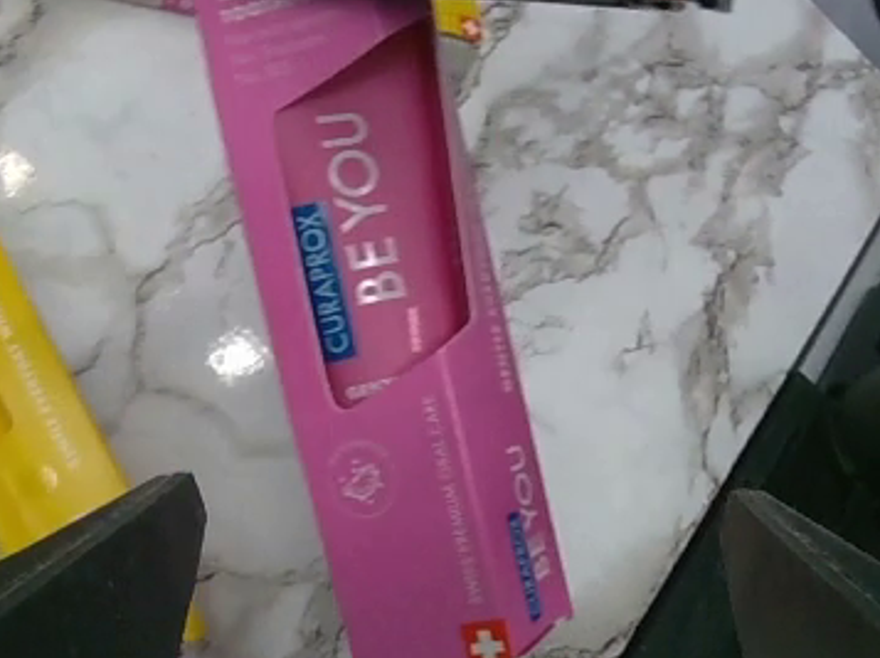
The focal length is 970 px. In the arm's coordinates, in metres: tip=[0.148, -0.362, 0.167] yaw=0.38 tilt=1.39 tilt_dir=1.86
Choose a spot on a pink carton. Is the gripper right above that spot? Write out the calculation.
Pink carton: at (334, 107)
Spot straight below the gripper: (343, 608)
Offset right in the picture ≈ -0.023 m
Offset up in the picture ≈ 0.087 m
Picture right, in the arm's axes = (cos(yaw), sin(yaw)) = (cos(0.38), sin(0.38)) = (0.929, 0.371)
Picture up, in the arm's axes = (-sin(yaw), cos(yaw)) = (-0.371, 0.929)
Move = offset right × picture right + offset up × picture up = -0.023 × (0.929, 0.371) + 0.087 × (-0.371, 0.929) = (-0.054, 0.072) m
Target = tip + move = (0.148, -0.362) + (-0.054, 0.072) = (0.094, -0.290) m
Length of the move = √((-0.054)² + 0.072²) = 0.090 m
Lined up (within 0.02 m)? 0.090 ≥ 0.02, so no
